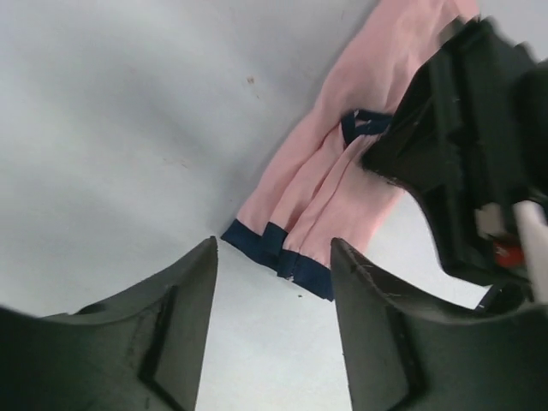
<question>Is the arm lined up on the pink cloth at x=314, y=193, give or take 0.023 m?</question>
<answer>no</answer>
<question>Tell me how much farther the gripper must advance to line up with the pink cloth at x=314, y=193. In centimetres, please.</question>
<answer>5.9</answer>
